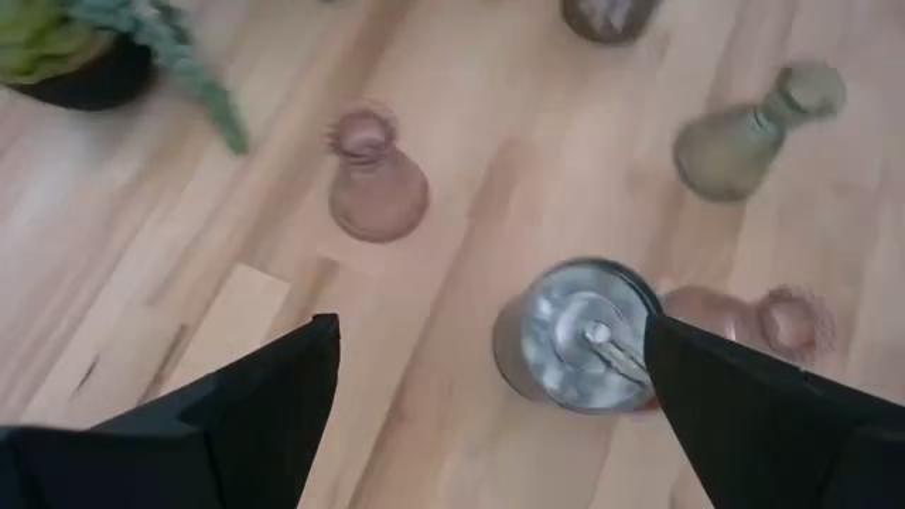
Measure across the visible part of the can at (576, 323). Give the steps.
Real span ≈ 7.3 cm
Opposite edges: (568, 408), (583, 259)
Apparent span = √((583 - 568)² + (408 - 259)²) = 150 px
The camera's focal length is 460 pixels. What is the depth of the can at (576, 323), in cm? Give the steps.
Distance = focal length × real span / apparent span = 460 × 7.3 / 150 = 22.4 cm
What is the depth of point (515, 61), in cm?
36.0
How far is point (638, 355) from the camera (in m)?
0.222
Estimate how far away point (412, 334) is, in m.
0.306
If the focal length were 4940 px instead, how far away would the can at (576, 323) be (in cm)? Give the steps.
Distance = focal length × real span / apparent span = 4940 × 7.3 / 150 = 240.4 cm
